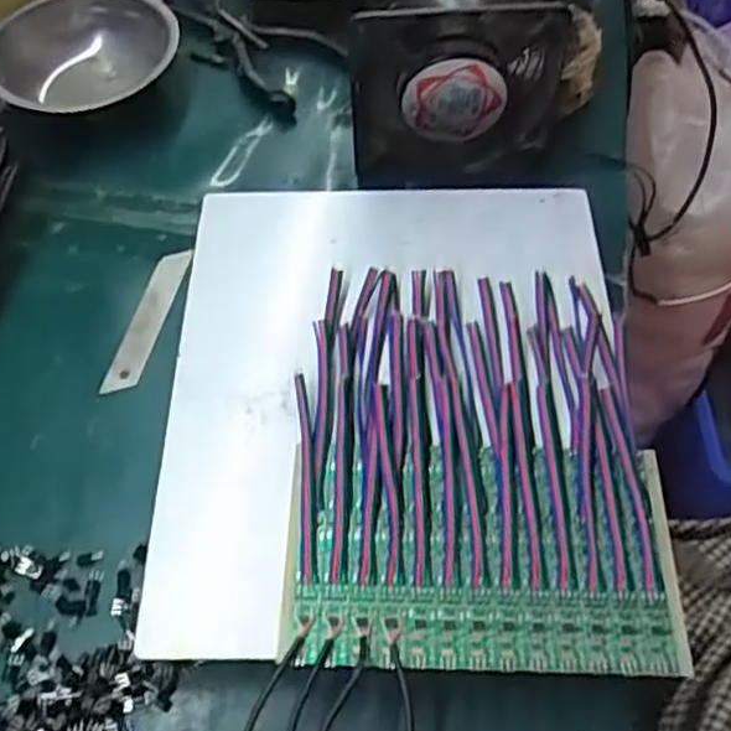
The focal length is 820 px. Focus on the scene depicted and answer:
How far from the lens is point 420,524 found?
36.7 centimetres

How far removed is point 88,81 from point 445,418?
38.3 cm

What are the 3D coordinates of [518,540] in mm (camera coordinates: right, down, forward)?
(67, 77, 362)

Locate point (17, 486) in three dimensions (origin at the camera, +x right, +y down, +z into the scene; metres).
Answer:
(-0.174, 0.060, 0.416)

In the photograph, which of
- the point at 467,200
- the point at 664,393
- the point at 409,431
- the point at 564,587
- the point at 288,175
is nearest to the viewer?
the point at 564,587

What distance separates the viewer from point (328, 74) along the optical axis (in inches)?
22.74

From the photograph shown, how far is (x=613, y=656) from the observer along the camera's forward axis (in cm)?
33.6

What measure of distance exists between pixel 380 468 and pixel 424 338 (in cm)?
7.0

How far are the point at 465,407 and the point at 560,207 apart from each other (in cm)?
15.0

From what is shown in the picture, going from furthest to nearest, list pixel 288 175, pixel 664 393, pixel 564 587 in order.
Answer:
pixel 664 393 > pixel 288 175 > pixel 564 587

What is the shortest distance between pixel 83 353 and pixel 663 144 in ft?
1.768

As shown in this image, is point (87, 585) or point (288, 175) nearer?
point (87, 585)

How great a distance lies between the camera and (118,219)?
0.510 m

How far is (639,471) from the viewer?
37.7cm

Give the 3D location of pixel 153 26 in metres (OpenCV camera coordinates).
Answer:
(-0.147, -0.235, 0.562)

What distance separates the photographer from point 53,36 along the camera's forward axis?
0.568 metres

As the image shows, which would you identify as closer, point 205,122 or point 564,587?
point 564,587

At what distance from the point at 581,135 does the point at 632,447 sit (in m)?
0.260

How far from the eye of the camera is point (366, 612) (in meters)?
0.346

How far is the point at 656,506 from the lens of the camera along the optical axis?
1.213 ft

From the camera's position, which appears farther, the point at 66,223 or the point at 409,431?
the point at 66,223

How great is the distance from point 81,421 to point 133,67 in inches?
11.14

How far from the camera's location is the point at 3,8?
1.911 ft
